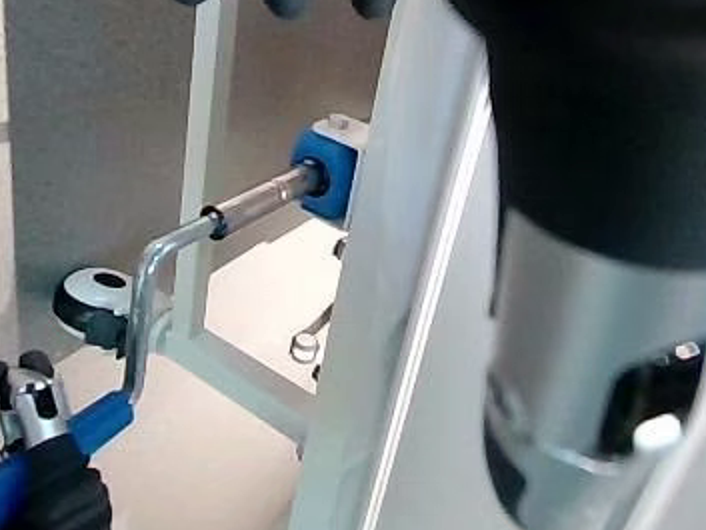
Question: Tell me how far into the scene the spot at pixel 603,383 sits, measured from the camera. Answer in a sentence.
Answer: Looking through the camera, the spot at pixel 603,383 is about 7.8 cm away.

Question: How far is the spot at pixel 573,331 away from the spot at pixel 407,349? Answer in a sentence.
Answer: The spot at pixel 407,349 lies at a distance from the spot at pixel 573,331 of about 23.1 cm.

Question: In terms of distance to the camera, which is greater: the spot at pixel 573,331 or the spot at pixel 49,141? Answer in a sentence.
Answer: Out of the spot at pixel 573,331 and the spot at pixel 49,141, the one further from the camera is the spot at pixel 49,141.

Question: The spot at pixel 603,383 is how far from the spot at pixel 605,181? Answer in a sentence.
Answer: The 3D distance between the spot at pixel 605,181 and the spot at pixel 603,383 comes to 2.7 cm.

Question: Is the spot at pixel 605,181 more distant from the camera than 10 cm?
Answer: no

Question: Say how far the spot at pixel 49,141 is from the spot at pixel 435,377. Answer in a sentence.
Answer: A straight line from the spot at pixel 49,141 to the spot at pixel 435,377 would be 55.5 cm long.

